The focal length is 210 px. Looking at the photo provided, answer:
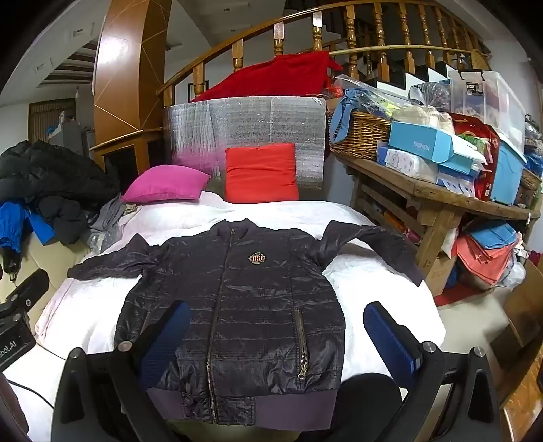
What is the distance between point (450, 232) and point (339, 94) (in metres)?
0.812

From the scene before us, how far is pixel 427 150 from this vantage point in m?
0.493

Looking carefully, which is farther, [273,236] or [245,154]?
[245,154]

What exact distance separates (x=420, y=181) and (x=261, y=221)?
0.621 meters

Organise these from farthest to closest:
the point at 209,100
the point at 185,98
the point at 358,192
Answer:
the point at 185,98
the point at 358,192
the point at 209,100

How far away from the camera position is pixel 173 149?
1.135 m

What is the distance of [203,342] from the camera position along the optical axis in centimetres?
35.1

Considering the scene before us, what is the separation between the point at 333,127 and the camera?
795 mm

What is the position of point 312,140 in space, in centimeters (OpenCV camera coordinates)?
(22.3, -59.5, 115.3)

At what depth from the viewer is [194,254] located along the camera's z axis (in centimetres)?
60.8

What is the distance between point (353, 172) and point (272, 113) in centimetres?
63.8

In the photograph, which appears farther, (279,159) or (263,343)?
(279,159)

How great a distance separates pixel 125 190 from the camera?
94.4 centimetres

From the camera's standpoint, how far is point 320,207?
39.03 inches

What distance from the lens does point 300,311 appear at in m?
0.422

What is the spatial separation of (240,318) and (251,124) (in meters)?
1.100

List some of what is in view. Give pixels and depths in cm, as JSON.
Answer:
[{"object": "cluttered wooden table", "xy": [441, 193], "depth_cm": 50.8}]

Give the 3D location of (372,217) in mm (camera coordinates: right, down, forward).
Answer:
(589, -137, 1173)
